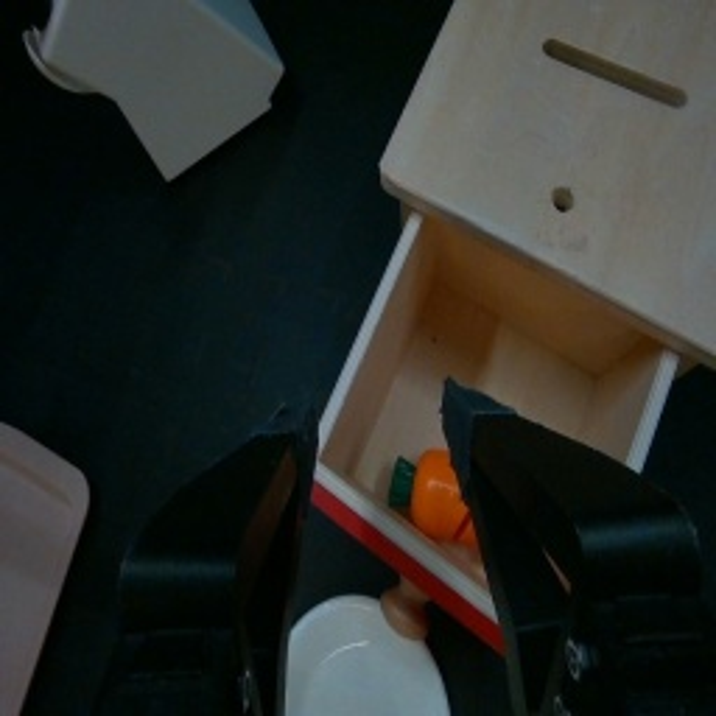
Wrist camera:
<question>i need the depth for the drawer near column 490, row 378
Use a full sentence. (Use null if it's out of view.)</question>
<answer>Relative to the camera, the drawer near column 490, row 378 sits at a depth of 11.1 in.</answer>
